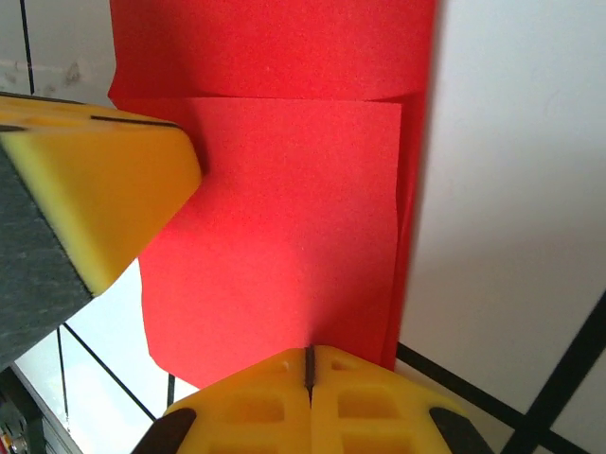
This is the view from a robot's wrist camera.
how far the surface at (173, 369) from the paper at pixel (284, 236)
Tell me briefly. -> The surface at (173, 369) and the paper at pixel (284, 236) are 0.081 m apart.
Estimate, in the real 3D scene, the distance from the surface at (357, 92) to the surface at (14, 115). Tell me briefly. -> The straight-line distance between the surface at (357, 92) and the surface at (14, 115) is 0.071 m.
Tell me how far into the scene the surface at (14, 115) sits, measured from the camera. Tell me briefly. -> The camera is separated from the surface at (14, 115) by 0.077 m.
What is the true 3D distance from the surface at (326, 129) to the surface at (25, 278)? Tell me briefly. -> The distance from the surface at (326, 129) to the surface at (25, 278) is 0.066 m.
How far is the surface at (270, 411) located from the surface at (430, 334)? Tell me briefly. -> Between the surface at (270, 411) and the surface at (430, 334), the distance is 0.035 m.
